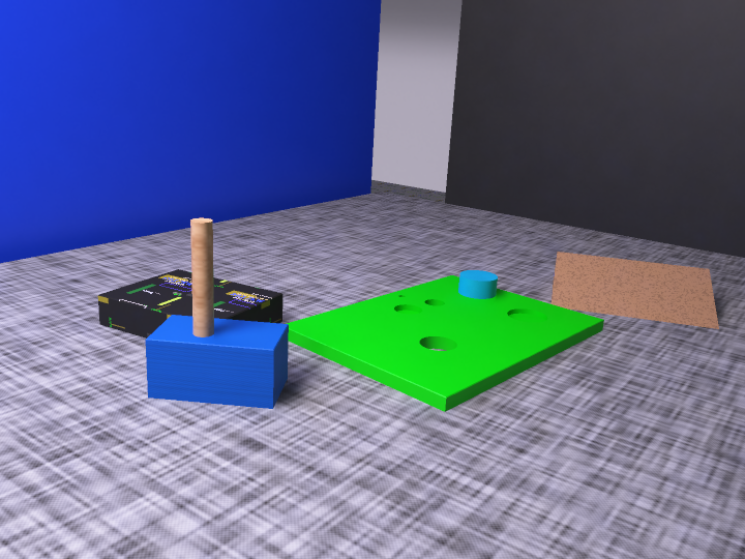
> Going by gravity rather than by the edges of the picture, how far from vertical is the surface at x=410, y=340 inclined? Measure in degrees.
90°
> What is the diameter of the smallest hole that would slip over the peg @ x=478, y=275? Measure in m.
0.033 m
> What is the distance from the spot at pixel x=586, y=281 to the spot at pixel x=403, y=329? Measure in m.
0.217 m
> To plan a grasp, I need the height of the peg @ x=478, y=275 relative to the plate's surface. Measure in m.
0.016 m
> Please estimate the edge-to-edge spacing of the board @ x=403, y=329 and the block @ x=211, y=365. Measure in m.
0.041 m
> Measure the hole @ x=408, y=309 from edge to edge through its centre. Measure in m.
0.023 m
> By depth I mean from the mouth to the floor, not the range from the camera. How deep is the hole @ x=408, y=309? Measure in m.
0.005 m
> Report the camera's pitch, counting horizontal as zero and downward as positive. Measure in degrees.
17°
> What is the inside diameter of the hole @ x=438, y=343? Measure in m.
0.027 m
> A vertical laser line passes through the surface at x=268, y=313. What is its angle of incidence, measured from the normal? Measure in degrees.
90°
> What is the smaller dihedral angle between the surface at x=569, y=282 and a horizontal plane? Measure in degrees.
21°
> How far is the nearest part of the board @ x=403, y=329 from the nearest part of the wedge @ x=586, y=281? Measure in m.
0.020 m
